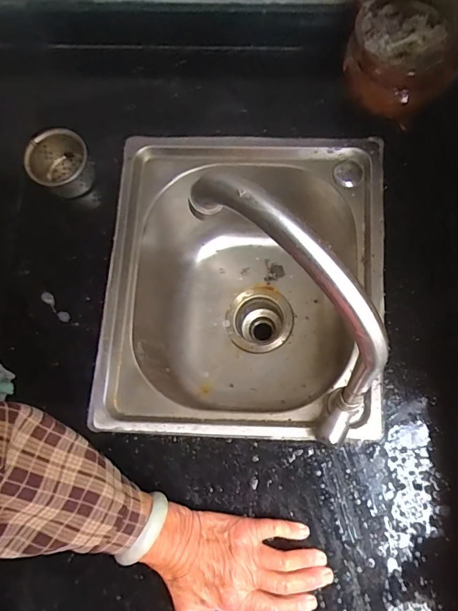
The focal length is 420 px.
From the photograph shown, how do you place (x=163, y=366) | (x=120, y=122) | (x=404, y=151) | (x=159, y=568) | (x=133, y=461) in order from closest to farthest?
(x=159, y=568) → (x=133, y=461) → (x=404, y=151) → (x=163, y=366) → (x=120, y=122)

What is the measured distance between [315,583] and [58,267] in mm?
485

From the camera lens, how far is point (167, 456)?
1.538 ft

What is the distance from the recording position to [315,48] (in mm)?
655

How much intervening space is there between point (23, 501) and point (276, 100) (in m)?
0.64

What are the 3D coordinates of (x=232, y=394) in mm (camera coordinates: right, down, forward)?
(9, 146, 659)

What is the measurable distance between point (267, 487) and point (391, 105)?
483 mm

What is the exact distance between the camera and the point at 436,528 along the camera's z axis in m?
0.39

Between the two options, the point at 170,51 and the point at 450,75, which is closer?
the point at 450,75

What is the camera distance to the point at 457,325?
45.6 cm

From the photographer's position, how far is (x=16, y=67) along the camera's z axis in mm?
783

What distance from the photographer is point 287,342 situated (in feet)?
2.22

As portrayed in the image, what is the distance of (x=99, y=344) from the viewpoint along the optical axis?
526 millimetres

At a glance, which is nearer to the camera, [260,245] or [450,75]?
[450,75]

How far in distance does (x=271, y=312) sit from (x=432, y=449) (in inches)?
15.64

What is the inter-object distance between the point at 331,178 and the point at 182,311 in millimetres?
303

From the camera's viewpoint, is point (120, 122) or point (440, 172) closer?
point (440, 172)

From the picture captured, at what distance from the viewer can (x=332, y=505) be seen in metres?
0.42

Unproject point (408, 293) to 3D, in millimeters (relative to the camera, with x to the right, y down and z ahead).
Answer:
(215, -12, 481)

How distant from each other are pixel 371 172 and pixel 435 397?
1.004 feet

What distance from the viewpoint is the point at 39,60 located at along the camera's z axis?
756 mm

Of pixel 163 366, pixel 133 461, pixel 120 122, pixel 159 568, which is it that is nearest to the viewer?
pixel 159 568

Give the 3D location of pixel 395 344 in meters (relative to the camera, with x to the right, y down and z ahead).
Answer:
(0.197, 0.047, 0.469)
